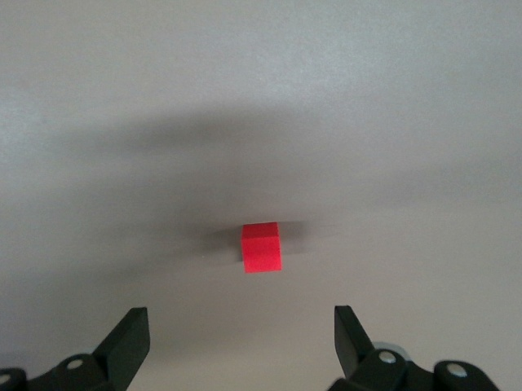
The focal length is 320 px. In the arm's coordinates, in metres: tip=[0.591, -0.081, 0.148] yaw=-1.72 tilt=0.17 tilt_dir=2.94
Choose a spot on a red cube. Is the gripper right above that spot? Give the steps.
Red cube: pixel (259, 238)
Where the gripper would land: (251, 212)
Offset right in the picture ≈ 0.008 m
Offset up in the picture ≈ -0.015 m
Picture right, in the arm's axes = (cos(yaw), sin(yaw)) = (cos(-1.72), sin(-1.72)) = (-0.149, -0.989)
Picture up, in the arm's axes = (-sin(yaw), cos(yaw)) = (0.989, -0.149)
Move = offset right × picture right + offset up × picture up = 0.008 × (-0.149, -0.989) + (-0.015) × (0.989, -0.149) = (-0.016, -0.006) m
Goal = tip + move = (0.591, -0.081) + (-0.016, -0.006) = (0.575, -0.087) m
Distance to move = √((-0.016)² + (-0.006)²) = 0.017 m
Lined up (within 0.02 m)? 0.017 < 0.02, so yes
